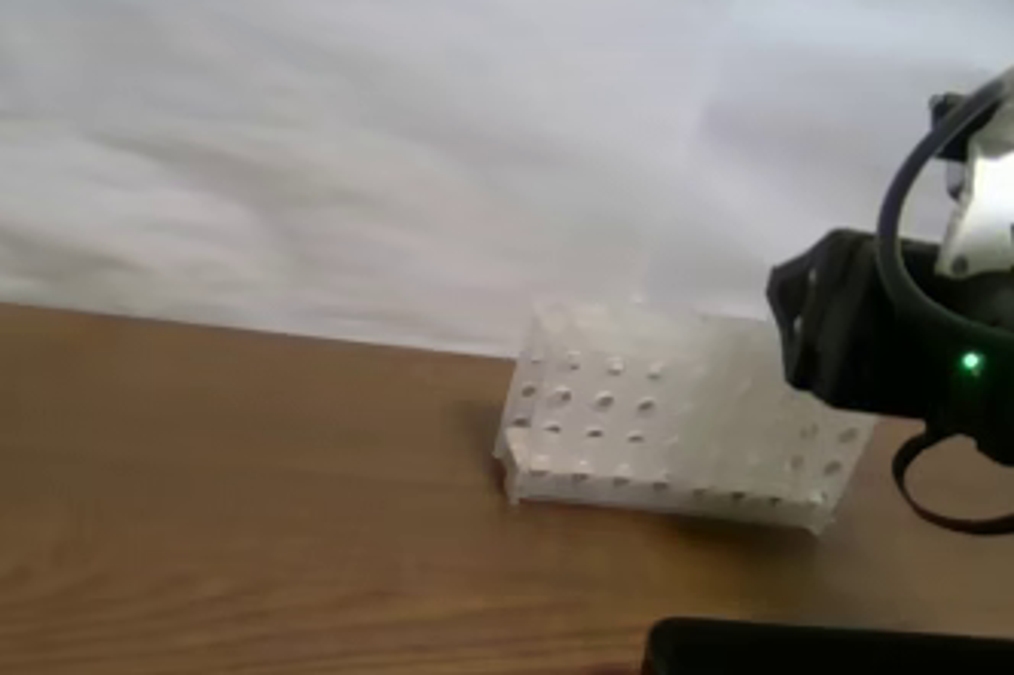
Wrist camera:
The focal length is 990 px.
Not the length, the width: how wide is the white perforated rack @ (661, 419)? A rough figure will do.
Best guess: 10 cm.
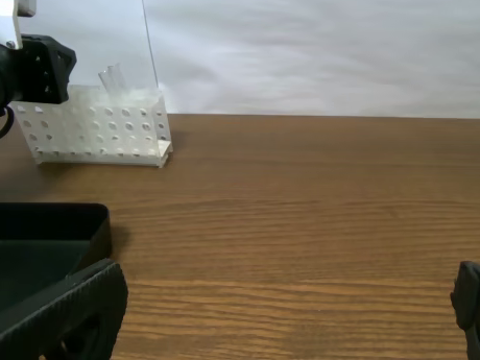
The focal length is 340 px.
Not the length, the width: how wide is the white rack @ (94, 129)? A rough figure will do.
Best guess: 10 cm.
